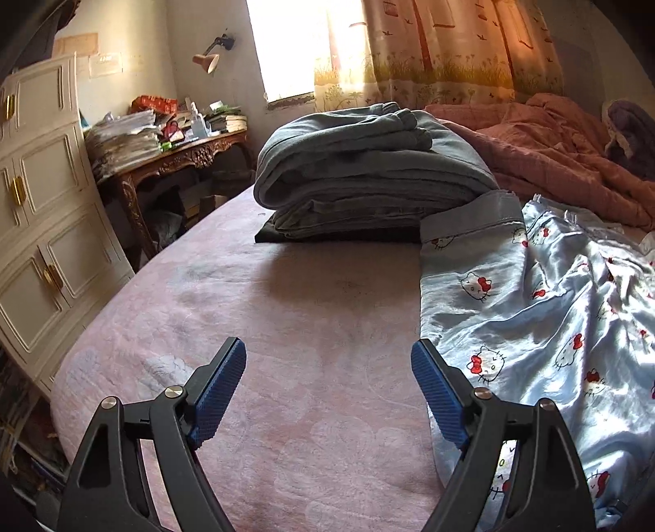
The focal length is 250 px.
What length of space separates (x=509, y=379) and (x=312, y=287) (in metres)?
0.19

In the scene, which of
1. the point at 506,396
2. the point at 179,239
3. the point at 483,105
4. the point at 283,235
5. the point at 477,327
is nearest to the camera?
the point at 506,396

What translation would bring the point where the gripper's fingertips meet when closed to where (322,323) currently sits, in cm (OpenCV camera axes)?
(-0.3, 0.6, 7.5)

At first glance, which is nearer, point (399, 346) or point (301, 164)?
point (399, 346)

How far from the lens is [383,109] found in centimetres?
33.4

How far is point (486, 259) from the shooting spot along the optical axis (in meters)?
0.21

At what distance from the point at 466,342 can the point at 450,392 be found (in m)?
0.09

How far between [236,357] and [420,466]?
0.11m

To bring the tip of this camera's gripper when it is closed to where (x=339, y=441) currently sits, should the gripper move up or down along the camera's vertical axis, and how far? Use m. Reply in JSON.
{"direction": "down", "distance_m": 0.059}

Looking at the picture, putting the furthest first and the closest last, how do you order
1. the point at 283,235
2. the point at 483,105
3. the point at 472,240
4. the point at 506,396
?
1. the point at 483,105
2. the point at 283,235
3. the point at 472,240
4. the point at 506,396

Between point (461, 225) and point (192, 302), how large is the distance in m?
0.32

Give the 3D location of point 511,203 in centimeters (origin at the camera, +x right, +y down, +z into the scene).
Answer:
(20.7, -7.8, 21.7)

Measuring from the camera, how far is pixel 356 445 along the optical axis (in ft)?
0.37

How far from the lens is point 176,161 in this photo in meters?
0.83

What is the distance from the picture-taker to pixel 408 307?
20.6 centimetres

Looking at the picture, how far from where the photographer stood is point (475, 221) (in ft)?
0.77

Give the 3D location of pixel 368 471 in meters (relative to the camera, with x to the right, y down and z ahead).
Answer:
(0.022, 0.103, 0.100)

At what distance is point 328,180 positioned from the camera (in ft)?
0.92

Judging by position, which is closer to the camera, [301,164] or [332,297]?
[332,297]

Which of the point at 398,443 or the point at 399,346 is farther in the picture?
the point at 399,346

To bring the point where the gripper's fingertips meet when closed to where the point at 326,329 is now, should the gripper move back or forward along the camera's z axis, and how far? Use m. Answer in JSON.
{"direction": "forward", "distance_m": 0.068}

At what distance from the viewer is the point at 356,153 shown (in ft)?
0.87

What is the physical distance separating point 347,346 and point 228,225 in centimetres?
37.3

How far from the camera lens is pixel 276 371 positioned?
0.17m

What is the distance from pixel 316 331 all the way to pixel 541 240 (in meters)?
0.29

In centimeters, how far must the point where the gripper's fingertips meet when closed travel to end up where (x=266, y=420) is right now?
6.7

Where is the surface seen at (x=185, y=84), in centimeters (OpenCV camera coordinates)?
(-95.9, -128.7, 114.0)
